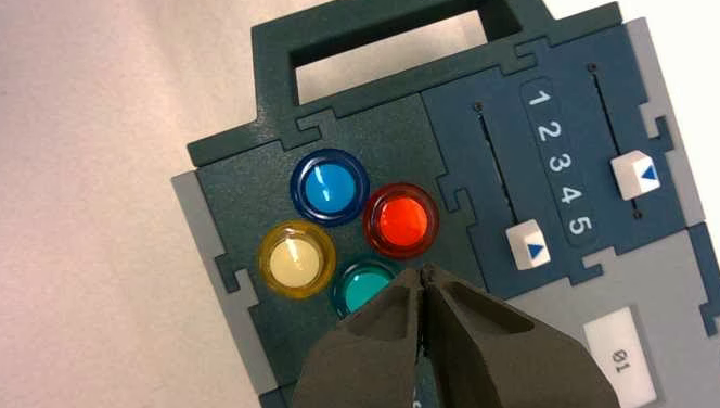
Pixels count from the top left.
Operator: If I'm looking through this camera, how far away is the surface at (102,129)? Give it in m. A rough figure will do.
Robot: 0.28 meters
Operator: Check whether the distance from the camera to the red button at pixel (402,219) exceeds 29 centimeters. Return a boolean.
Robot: false
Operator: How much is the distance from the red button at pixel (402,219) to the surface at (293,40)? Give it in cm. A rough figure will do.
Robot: 9 centimeters
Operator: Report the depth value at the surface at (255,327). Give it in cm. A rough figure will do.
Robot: 20 centimeters
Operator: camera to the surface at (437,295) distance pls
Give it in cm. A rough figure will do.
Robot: 11 centimeters
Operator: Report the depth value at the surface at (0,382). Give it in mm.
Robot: 287 millimeters
